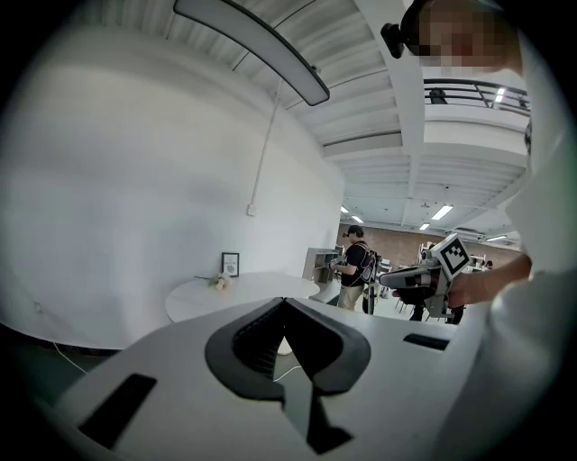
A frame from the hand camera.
What's nearer the camera in this picture, point x=182, y=203 or point x=261, y=212? Answer in a sentence.
Point x=182, y=203 is nearer the lens.
In terms of depth, which comes first from the camera: point x=380, y=151 or point x=327, y=155? Tell me briefly.
Point x=380, y=151, I think.
Judging from the image, how far is point x=214, y=290 from point x=329, y=295? Answer in a sentence.
I get 1.56 metres.
